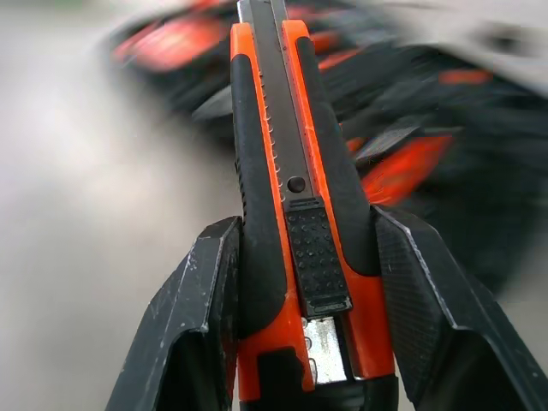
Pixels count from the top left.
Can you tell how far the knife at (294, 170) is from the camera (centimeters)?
10.3 centimeters
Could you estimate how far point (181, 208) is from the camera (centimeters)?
18.0 centimeters
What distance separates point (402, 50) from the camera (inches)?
11.6 inches
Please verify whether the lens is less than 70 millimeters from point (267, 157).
no
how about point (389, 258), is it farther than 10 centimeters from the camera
no
